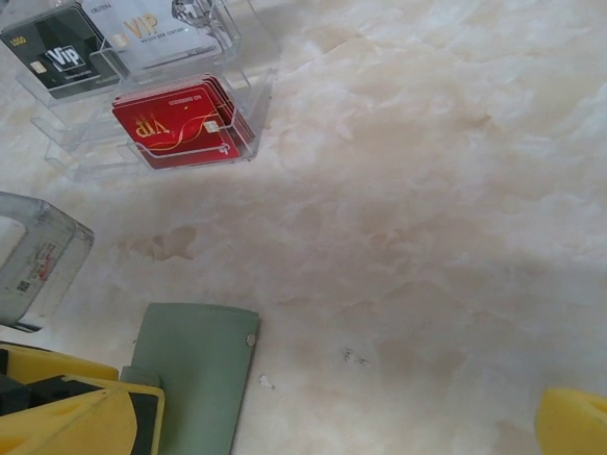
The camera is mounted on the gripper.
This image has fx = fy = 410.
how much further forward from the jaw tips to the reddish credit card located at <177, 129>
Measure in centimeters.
23.5 cm
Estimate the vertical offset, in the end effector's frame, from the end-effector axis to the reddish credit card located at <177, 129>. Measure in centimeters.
up by 2.6 cm
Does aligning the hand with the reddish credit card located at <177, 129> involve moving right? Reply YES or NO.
NO
